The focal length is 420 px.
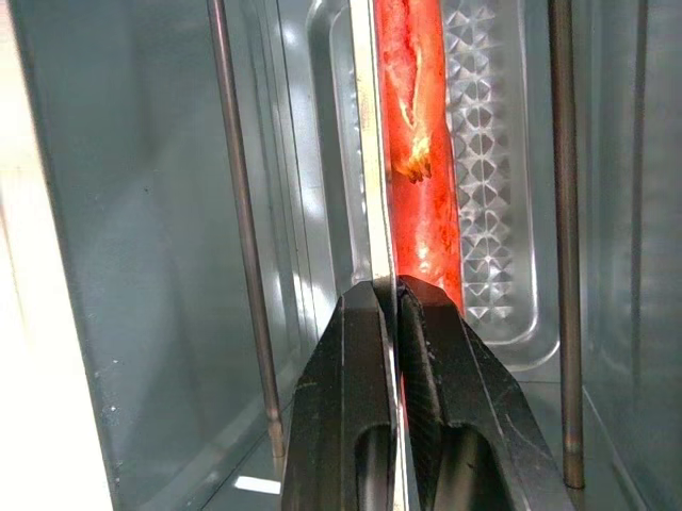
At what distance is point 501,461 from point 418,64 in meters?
0.086

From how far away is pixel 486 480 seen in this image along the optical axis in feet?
0.186

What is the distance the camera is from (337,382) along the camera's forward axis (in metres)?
0.064

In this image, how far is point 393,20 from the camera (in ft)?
0.324

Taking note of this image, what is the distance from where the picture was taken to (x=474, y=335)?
2.85 inches

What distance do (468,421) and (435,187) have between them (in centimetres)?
6.3

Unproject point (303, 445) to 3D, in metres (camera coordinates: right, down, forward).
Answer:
(-0.004, 0.026, 0.057)

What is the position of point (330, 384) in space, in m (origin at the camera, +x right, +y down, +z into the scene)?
(-0.001, 0.020, 0.064)

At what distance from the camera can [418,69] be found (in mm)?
100

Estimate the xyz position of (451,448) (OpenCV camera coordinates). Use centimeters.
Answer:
(1.6, 2.8, 6.0)

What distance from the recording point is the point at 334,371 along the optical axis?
0.066m

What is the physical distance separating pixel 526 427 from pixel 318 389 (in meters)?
0.030

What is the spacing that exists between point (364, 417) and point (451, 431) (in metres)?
0.012

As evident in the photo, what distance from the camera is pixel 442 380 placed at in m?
0.063

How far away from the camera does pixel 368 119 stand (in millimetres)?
89

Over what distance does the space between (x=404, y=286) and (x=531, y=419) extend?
0.035 metres

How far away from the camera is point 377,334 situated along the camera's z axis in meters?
0.072

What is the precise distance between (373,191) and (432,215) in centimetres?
2.5
